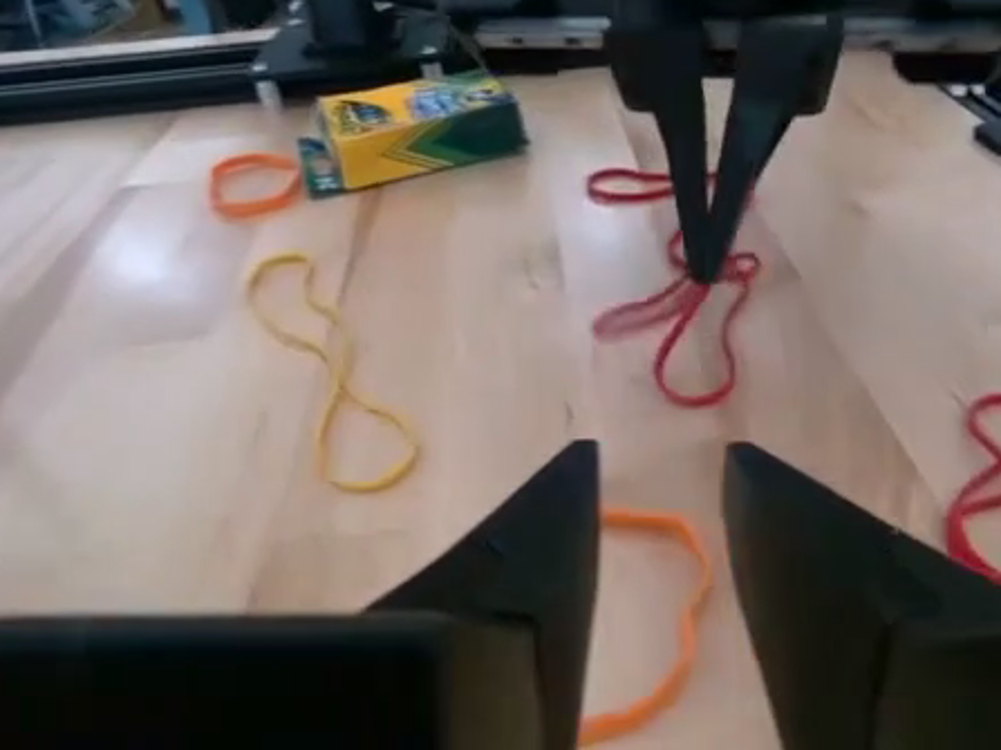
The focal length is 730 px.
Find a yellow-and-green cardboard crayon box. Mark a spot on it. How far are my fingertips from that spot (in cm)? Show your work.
Where the fingertips would meet: pixel (666, 480), depth: about 11.0 cm
Yellow-and-green cardboard crayon box: pixel (406, 130), depth: about 36.5 cm
Forward = object depth - fingertip depth = 36.5 - 11.0 = 25.5 cm
Right of the fingertips: about -10.7 cm
Down from the fingertips: about -13.1 cm
Total distance = sqrt(forward^2 + right^2 + down^2) = sqrt(25.5^2 + (-10.7)^2 + (-13.1)^2) = 30.6 cm
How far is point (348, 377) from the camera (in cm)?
25.5
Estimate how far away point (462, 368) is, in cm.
25.5
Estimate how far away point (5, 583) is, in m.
0.196
